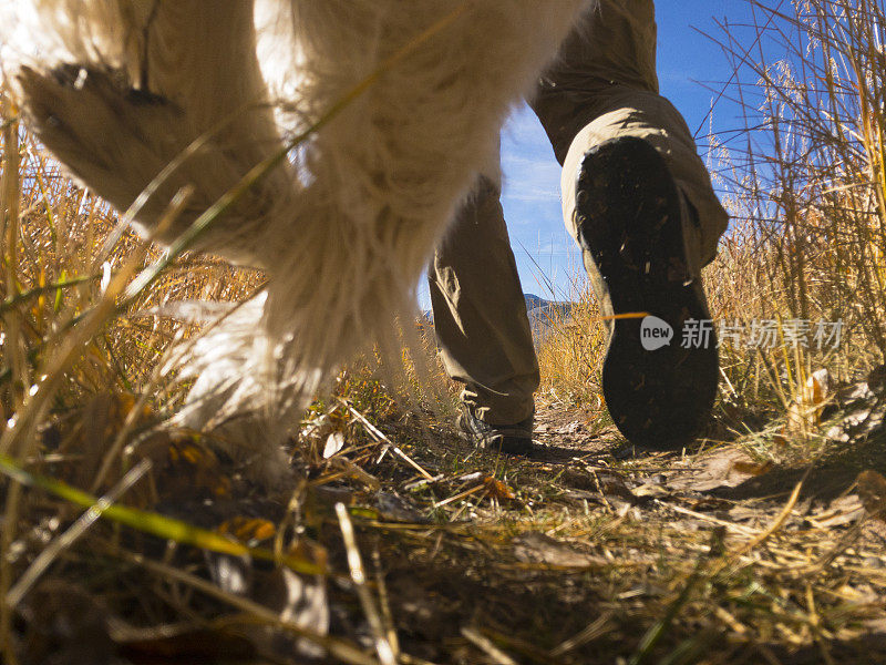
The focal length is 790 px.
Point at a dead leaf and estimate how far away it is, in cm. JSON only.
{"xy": [552, 552], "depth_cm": 52.3}
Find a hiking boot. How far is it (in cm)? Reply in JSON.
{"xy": [650, 286], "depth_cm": 73.1}
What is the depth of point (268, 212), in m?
0.537
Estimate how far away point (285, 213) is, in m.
0.533
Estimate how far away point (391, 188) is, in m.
0.527
